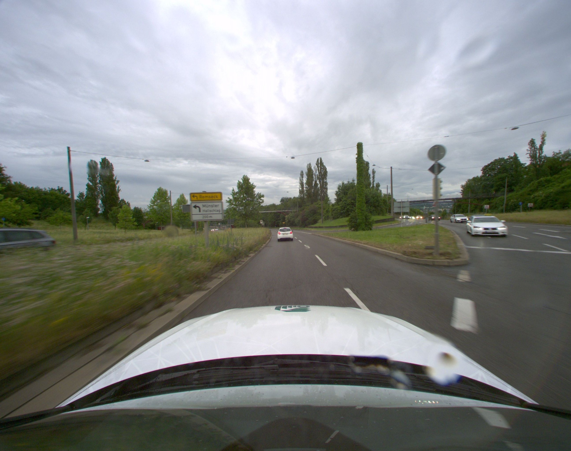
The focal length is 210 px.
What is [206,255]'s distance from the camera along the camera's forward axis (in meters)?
6.75

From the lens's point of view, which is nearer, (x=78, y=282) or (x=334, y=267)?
(x=78, y=282)

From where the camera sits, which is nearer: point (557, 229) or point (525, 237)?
point (525, 237)

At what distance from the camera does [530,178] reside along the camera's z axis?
226 ft

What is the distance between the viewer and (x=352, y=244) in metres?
15.5

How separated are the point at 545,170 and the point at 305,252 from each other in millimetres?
95167

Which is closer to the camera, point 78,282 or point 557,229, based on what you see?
point 78,282

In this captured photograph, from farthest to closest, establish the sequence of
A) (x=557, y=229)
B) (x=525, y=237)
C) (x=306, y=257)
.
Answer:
(x=557, y=229), (x=525, y=237), (x=306, y=257)

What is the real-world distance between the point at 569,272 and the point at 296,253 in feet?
31.4

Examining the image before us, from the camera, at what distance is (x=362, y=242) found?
14415mm

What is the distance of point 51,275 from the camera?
3.65 metres

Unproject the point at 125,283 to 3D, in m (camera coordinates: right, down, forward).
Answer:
(-2.49, 0.89, 3.23)

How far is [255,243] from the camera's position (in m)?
14.3

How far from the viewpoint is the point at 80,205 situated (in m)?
69.9

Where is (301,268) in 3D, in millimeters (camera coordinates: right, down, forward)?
(433, 1604, 7754)

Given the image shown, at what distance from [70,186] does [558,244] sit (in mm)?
40103

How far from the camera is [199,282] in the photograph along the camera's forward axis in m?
5.24

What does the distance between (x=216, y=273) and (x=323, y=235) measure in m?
20.9

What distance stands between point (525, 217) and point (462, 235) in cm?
2245

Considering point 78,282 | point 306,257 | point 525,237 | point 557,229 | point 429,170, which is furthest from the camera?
point 557,229

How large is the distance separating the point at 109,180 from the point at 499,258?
103740mm

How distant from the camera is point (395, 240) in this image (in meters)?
14.4

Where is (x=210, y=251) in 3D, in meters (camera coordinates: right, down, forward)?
(-2.40, 0.82, 6.52)
